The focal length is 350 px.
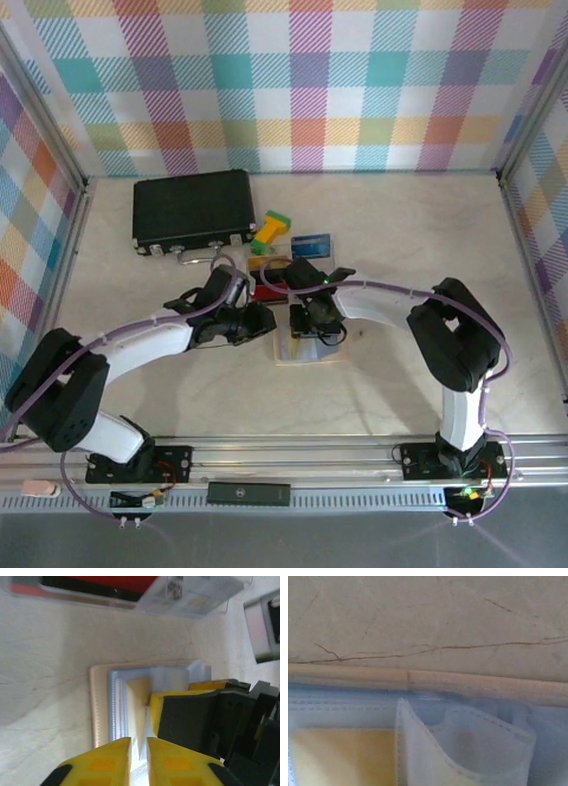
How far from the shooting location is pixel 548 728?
0.079m

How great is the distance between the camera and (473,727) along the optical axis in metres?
0.082

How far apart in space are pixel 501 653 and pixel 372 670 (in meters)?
0.034

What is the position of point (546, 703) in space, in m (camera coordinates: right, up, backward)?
(0.029, -0.006, -0.085)

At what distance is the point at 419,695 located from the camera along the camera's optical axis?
0.092 metres

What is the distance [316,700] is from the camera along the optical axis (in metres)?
0.090

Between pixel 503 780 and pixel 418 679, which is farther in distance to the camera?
pixel 418 679

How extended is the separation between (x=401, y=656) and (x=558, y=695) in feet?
0.133

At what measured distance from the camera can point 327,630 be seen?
9.5cm

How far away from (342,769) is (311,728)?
1.3 cm

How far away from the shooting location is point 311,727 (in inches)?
3.64

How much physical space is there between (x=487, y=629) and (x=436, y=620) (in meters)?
0.012

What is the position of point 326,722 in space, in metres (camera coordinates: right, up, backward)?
(-0.026, -0.010, -0.091)

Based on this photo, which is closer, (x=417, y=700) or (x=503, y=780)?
(x=503, y=780)

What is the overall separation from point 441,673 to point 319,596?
0.037 meters

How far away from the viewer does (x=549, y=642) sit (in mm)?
81

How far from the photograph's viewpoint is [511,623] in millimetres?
82

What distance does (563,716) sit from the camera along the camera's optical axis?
8.2cm

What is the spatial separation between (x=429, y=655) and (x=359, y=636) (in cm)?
1.9

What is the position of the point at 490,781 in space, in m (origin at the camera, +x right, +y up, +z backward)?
(0.012, -0.019, -0.066)
